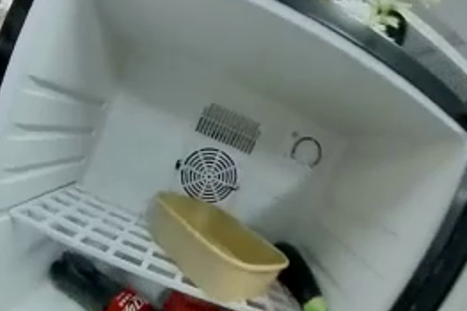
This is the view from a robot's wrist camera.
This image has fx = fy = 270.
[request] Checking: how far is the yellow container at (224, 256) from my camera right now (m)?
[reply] 0.236 meters
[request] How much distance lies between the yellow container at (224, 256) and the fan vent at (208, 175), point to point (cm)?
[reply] 17.7 centimeters
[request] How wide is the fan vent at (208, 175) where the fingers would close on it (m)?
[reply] 0.084 meters
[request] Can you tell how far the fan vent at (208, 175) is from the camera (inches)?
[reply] 15.5 inches
